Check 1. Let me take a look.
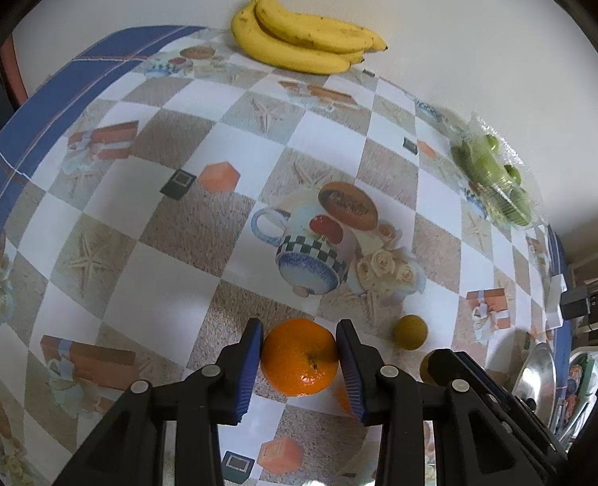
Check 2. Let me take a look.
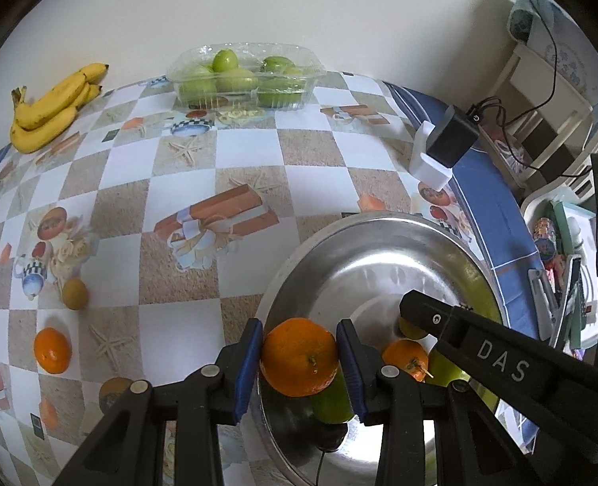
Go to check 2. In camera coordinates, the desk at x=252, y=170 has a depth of 0.22m.
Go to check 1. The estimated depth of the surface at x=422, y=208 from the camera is 0.22m.
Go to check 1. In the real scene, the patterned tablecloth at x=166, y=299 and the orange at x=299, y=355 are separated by 0.09m, point to point.
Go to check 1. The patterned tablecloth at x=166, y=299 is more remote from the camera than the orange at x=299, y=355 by 0.04m.
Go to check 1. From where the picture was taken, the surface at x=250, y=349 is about 0.09m away.
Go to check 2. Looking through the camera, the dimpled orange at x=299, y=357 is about 0.10m away.
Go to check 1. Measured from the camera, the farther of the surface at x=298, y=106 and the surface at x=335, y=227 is the surface at x=298, y=106.
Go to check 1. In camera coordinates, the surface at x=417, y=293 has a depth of 0.18m.
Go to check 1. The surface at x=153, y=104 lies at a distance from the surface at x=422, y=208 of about 0.29m.
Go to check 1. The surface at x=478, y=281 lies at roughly 0.21m from the camera.
